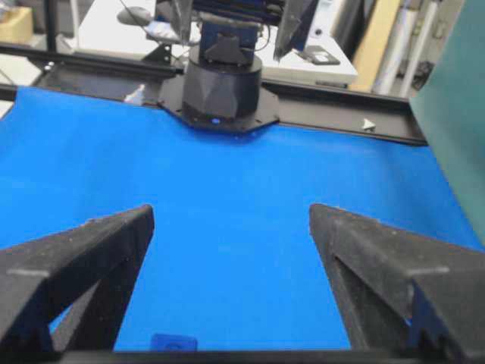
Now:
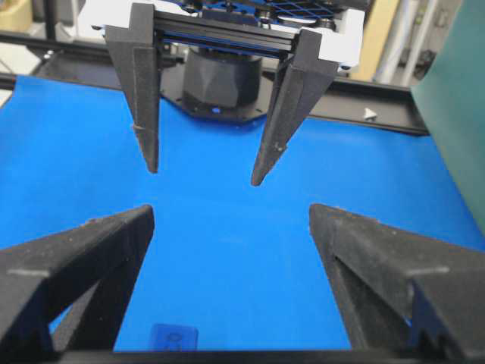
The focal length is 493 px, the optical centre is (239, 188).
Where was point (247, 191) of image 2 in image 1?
[246, 201]
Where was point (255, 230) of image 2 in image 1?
[254, 240]
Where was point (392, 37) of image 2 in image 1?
[390, 49]
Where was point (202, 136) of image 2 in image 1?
[202, 146]
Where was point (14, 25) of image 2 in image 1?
[15, 37]
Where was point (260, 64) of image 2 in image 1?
[259, 75]
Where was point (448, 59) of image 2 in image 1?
[445, 70]
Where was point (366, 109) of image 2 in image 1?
[364, 120]
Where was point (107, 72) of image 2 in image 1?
[107, 83]
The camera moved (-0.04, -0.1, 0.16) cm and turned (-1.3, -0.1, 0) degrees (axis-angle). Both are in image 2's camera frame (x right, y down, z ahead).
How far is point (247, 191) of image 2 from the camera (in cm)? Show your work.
Match in image 1: (246, 201)
Lens distortion: small
With the camera's turn undone = (246, 201) rotated by (1.3, 0.1, 0) degrees = (247, 190)
Shift in y = 190 − 191 = -1 px, too small to triangulate
Depth ≈ 63.1 cm
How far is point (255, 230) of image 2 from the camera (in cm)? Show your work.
Match in image 1: (254, 240)
Lens distortion: small
With the camera's turn undone = (254, 240) rotated by (1.3, 0.1, 0) degrees = (255, 229)
Shift in y = 229 − 230 = -1 px, too small to triangulate
Depth ≈ 57.6 cm
